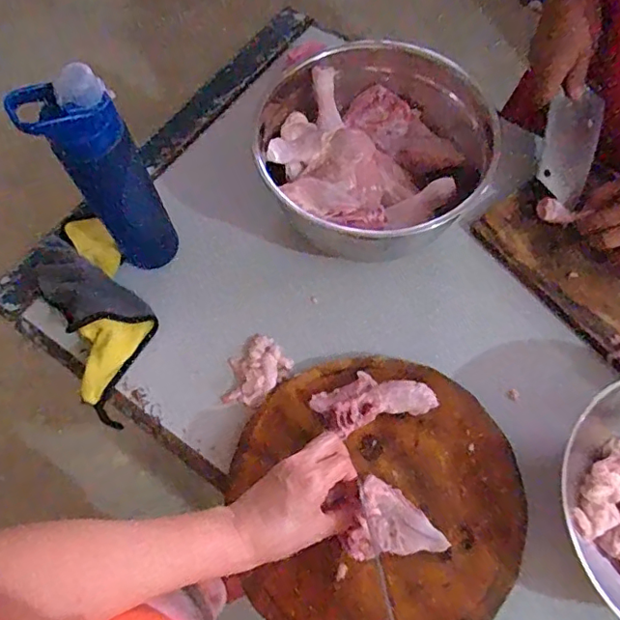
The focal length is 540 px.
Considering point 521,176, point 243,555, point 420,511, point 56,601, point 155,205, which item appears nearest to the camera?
point 56,601

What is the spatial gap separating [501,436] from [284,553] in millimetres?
244

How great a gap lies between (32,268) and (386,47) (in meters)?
0.481

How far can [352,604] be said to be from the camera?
495 millimetres

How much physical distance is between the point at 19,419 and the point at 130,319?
2.980 feet

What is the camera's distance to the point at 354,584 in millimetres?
501

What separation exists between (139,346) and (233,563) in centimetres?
27.7

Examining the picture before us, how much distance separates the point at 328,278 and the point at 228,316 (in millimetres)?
128

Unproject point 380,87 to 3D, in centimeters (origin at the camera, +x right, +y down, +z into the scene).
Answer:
(8.3, -26.0, 63.0)

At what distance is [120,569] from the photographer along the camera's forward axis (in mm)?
384

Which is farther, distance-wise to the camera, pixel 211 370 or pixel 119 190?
pixel 211 370

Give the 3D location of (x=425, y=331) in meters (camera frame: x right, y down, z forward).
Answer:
(0.133, 0.025, 0.620)

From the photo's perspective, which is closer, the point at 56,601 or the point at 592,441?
the point at 56,601

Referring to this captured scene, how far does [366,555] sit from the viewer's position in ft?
1.647

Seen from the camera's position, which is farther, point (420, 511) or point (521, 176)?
point (521, 176)

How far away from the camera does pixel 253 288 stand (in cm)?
65.1

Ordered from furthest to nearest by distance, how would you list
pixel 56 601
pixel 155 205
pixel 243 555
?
1. pixel 155 205
2. pixel 243 555
3. pixel 56 601

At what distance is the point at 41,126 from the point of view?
43.4 cm

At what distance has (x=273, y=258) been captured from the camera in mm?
657

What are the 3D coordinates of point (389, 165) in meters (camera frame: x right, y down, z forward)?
(0.093, -0.168, 0.627)

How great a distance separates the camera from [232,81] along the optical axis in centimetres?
75.5

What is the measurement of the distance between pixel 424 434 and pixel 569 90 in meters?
0.431

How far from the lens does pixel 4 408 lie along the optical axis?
4.341 ft
